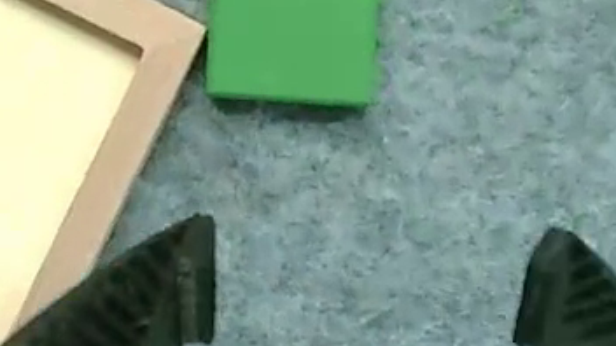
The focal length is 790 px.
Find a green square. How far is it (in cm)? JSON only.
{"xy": [296, 18], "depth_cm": 16.1}
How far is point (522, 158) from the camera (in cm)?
17.5
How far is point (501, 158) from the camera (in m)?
0.175
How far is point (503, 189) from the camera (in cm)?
17.5
